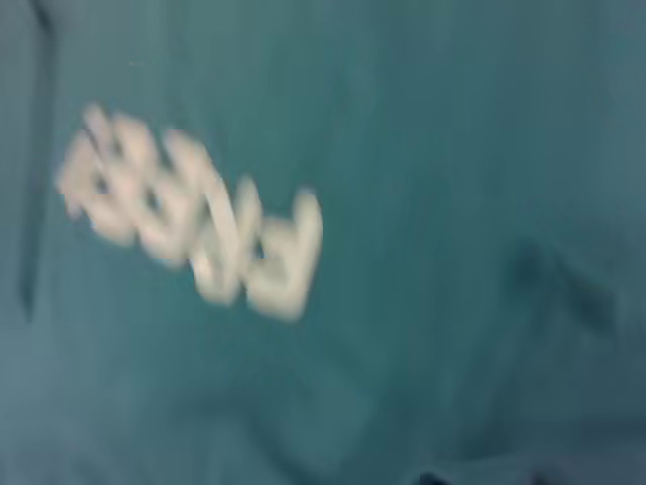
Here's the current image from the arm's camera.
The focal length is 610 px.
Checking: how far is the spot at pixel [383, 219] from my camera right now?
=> 0.270 m
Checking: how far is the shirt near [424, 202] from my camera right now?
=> 0.263 m
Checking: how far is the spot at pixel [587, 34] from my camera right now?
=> 0.249 m
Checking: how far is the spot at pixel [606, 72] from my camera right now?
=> 0.243 m
